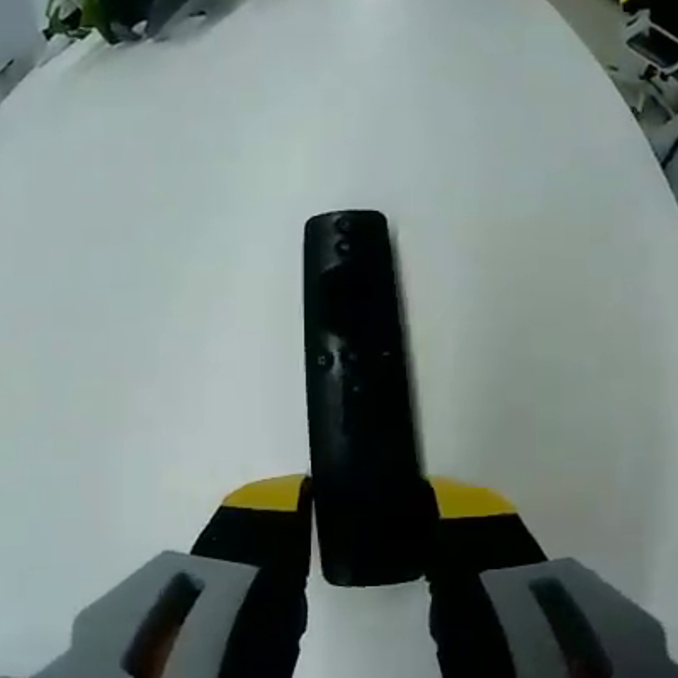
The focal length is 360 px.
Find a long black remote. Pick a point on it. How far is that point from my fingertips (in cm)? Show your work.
Where the fingertips would meet: pixel (364, 440), depth ≈ 12.4 cm
Long black remote: pixel (372, 491), depth ≈ 10.5 cm
Ahead = object depth − fingertip depth = 10.5 − 12.4 = -1.9 cm
Right of the fingertips ≈ 0.3 cm
Down from the fingertips ≈ 1.1 cm
Total distance = √(ahead² + right² + down²) = √((-1.9)² + 0.3² + 1.1²) = 2.2 cm
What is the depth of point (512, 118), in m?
0.20
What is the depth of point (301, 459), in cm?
12.7
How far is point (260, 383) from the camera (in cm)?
13.9
